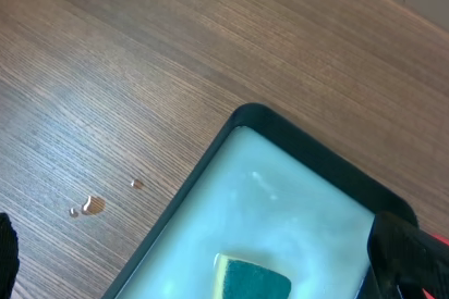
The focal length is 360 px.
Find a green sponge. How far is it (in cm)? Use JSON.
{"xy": [247, 284], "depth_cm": 26.9}
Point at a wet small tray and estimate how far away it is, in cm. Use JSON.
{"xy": [276, 204], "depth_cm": 32.5}
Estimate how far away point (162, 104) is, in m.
0.35
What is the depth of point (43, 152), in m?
0.32
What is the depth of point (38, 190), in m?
0.30
